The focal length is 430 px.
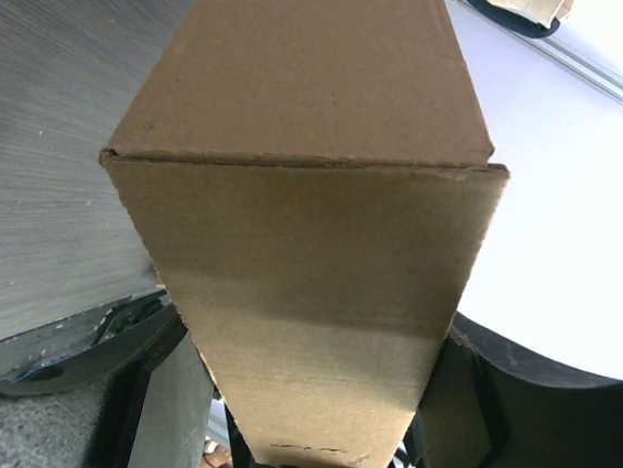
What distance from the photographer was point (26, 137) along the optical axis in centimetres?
24.7

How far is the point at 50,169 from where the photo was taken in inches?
11.01

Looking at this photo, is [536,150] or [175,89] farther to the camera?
[536,150]

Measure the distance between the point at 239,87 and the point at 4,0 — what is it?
19.7 centimetres

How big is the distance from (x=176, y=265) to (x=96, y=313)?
1.541 ft

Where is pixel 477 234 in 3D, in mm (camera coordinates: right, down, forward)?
(23, 0, 59)

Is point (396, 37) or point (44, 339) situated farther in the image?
point (44, 339)

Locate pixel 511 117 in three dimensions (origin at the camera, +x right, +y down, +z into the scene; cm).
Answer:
(39.6, -23.1, 84.2)

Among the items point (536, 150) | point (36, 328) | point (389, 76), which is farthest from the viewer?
point (536, 150)

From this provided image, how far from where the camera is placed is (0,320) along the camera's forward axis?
32.7 cm

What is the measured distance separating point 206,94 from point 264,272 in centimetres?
2.8

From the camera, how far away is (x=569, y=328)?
0.846 metres

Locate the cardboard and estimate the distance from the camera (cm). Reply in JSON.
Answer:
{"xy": [309, 187], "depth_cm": 5.5}

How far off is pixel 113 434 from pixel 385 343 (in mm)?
64

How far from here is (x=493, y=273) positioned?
0.855m

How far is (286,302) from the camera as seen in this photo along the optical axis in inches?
2.96

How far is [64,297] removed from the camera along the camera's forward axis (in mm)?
394

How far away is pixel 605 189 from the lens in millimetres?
831
